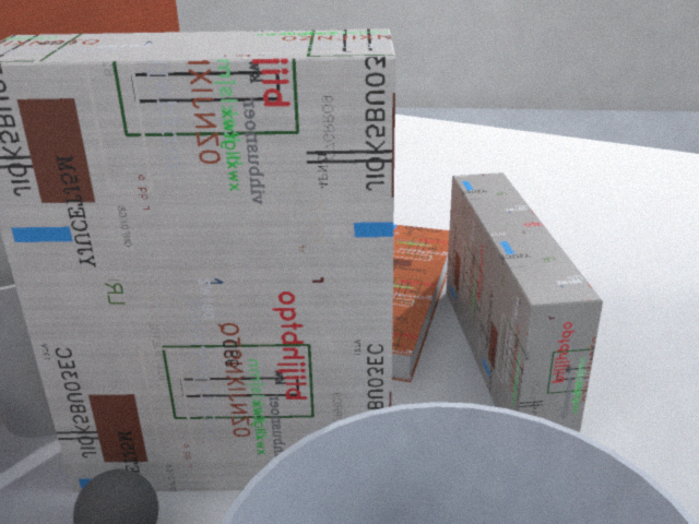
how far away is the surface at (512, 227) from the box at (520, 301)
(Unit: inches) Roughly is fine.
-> 3 inches
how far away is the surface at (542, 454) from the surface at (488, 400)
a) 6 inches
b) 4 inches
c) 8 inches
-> a
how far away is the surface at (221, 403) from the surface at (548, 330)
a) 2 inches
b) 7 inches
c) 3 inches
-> b
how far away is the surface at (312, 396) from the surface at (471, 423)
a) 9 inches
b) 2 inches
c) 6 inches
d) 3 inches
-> d
